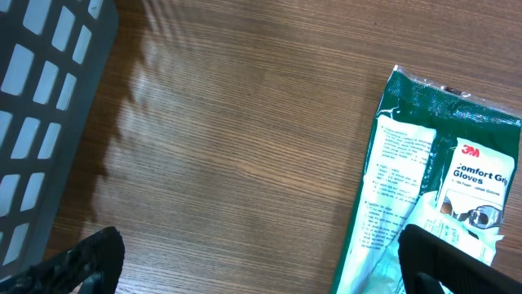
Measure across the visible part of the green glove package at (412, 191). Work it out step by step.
Real size ≈ 12.9 cm
Edges: (361, 179), (503, 214)
Apparent size = √((503 - 361)² + (214 - 179)²) = 146 px
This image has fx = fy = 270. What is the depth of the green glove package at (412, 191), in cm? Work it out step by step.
Depth = focal length × real size / apparent size = 270 × 12.9 / 146 = 23.9 cm
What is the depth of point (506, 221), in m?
0.241
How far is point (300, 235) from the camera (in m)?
0.236
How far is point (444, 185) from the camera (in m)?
0.229
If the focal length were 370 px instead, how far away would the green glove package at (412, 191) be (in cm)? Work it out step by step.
Depth = focal length × real size / apparent size = 370 × 12.9 / 146 = 32.7 cm
